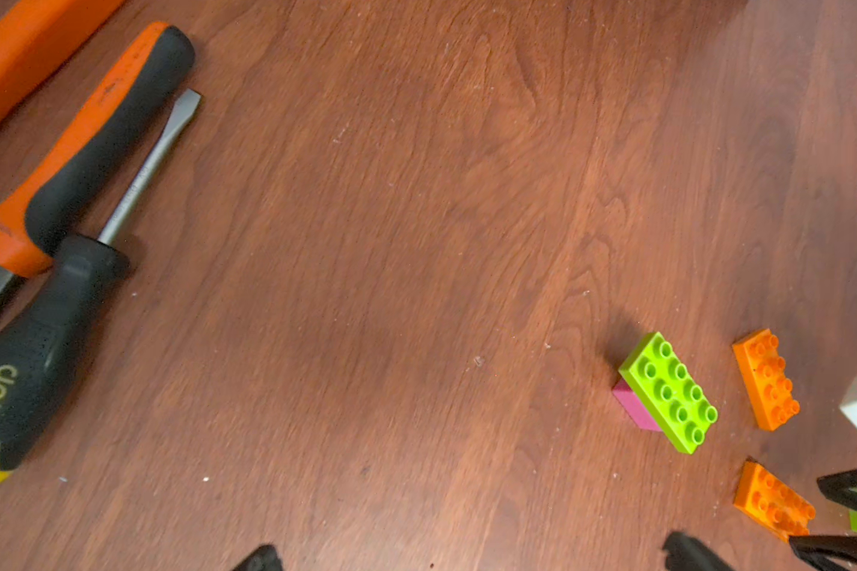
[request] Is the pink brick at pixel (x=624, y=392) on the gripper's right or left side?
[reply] right
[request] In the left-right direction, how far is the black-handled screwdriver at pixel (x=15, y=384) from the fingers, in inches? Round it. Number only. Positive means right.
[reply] -6
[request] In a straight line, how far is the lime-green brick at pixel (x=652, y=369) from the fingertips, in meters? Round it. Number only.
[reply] 0.17
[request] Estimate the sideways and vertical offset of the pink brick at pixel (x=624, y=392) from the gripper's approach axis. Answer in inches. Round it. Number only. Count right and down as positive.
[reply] 3, 2
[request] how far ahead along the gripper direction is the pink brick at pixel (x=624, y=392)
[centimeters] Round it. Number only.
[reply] 14
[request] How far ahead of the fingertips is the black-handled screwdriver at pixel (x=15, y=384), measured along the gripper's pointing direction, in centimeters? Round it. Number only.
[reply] 5
